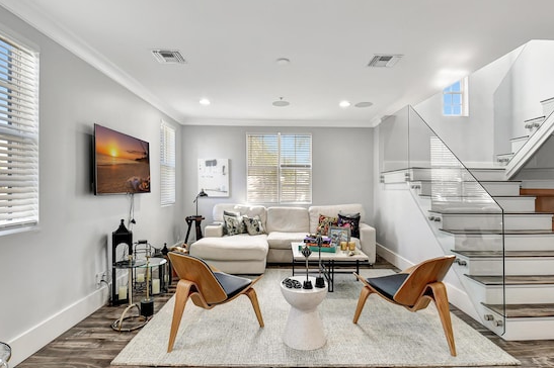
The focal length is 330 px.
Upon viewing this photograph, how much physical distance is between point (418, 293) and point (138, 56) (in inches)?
132

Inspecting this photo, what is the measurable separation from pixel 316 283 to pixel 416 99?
3.46 meters

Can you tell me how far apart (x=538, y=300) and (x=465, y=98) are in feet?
12.1

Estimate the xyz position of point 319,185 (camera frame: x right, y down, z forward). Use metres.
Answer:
(0.84, 0.03, 6.56)

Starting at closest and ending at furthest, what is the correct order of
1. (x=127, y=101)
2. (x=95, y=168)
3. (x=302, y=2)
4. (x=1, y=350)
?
(x=1, y=350), (x=302, y=2), (x=95, y=168), (x=127, y=101)

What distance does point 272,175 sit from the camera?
652 centimetres

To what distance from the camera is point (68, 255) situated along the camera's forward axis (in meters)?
2.94

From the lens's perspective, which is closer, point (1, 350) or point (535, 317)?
point (1, 350)

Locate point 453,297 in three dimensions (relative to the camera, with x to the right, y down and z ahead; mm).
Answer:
(1885, 1216, 3542)

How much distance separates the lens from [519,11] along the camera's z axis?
242 cm

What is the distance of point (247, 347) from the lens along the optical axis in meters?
2.61

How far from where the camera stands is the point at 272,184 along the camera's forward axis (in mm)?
6521

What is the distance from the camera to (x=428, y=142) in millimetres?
4246

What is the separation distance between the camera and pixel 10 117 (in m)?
2.35

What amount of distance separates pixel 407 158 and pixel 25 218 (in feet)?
14.6

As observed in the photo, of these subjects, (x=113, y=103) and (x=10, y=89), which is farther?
(x=113, y=103)

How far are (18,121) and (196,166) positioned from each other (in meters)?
4.00

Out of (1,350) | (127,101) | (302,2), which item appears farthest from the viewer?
(127,101)

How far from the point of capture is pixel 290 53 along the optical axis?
3190 millimetres

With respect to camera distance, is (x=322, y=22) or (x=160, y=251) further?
(x=160, y=251)

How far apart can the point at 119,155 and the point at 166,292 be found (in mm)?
1695

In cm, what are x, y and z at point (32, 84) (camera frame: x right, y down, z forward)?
(-185, -76, 253)

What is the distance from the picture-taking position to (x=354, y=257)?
3945 mm
